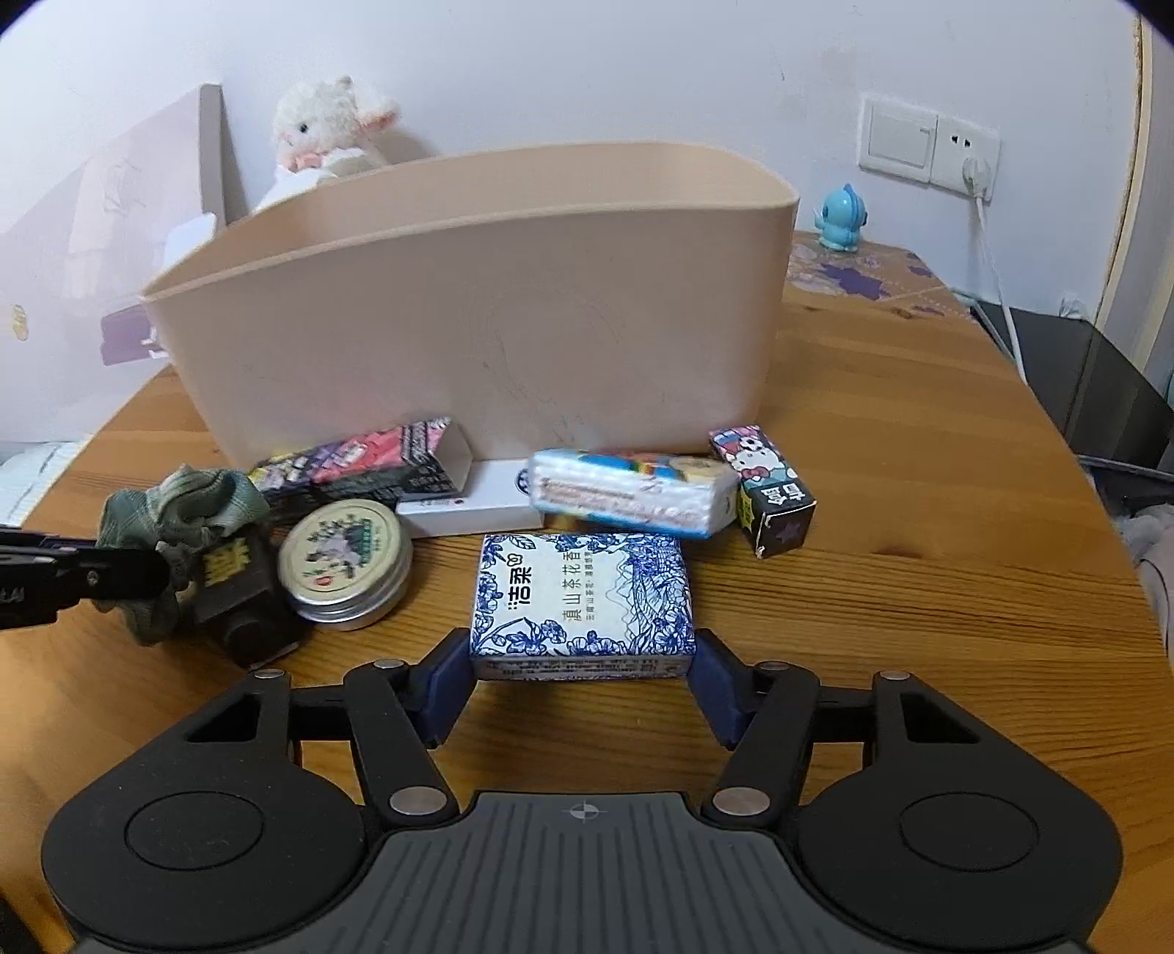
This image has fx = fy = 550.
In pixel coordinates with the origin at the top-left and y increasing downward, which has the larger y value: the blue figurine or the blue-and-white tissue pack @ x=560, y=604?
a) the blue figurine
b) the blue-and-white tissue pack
b

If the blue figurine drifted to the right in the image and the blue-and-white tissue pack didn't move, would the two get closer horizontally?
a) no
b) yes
a

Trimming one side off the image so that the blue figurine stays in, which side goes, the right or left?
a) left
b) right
a

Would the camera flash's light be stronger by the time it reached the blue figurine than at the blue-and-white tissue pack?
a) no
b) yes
a

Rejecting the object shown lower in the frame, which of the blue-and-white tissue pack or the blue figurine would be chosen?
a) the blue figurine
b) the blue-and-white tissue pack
a

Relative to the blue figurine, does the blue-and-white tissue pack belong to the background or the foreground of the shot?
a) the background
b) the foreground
b

